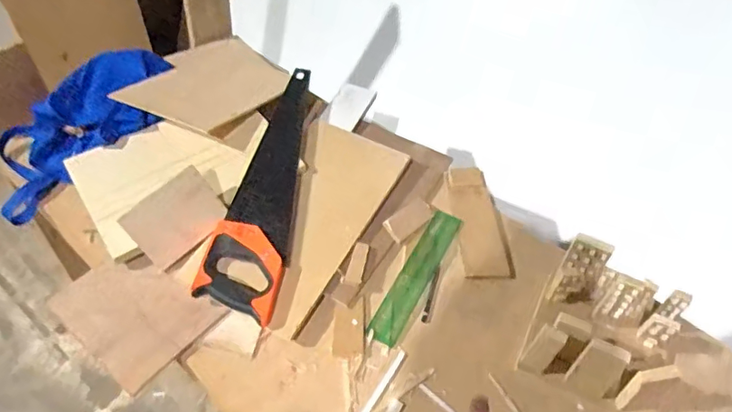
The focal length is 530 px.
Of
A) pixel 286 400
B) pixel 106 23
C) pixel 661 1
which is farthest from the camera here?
pixel 106 23

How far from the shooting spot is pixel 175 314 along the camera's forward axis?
72.0 centimetres

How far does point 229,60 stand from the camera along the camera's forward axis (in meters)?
1.06

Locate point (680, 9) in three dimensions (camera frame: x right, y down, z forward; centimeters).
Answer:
(77.9, -48.7, 130.4)

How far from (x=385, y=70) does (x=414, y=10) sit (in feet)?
0.78

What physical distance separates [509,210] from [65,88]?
897 mm

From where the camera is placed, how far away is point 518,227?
86.7cm

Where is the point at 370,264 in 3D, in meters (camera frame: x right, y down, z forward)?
(0.008, 0.088, 0.794)

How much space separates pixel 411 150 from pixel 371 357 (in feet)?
1.31

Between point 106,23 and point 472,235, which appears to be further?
point 106,23

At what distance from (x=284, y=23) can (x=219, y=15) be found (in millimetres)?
354

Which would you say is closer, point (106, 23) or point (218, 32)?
point (218, 32)

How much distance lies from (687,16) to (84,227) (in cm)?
141.8

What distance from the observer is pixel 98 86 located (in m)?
0.89

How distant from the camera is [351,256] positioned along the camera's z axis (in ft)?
2.60

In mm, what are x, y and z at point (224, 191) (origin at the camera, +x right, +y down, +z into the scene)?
(-218, -22, 811)

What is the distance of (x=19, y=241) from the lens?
1.58m

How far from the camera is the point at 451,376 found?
712mm

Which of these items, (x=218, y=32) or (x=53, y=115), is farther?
(x=218, y=32)

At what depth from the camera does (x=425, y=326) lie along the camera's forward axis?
0.75 m

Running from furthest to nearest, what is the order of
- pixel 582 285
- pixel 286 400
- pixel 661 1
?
pixel 661 1 → pixel 582 285 → pixel 286 400

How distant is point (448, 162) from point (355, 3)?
0.72 metres

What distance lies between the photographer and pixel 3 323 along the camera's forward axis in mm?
1545
